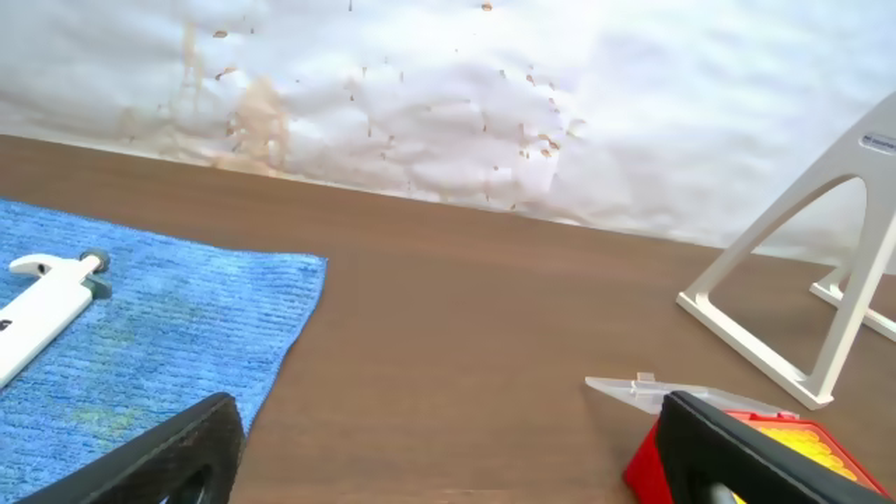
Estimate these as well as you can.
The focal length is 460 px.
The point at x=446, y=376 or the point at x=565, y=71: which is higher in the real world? The point at x=565, y=71.
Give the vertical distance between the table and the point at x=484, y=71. 6.8 in.
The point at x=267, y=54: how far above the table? 5.6 in.
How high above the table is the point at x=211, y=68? 4.5 in.
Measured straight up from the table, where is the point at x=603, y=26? 10.0 in.
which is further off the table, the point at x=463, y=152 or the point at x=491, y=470 The point at x=463, y=152.
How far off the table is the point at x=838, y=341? 2.6 in.
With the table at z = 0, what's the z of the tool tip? 6.7 in.
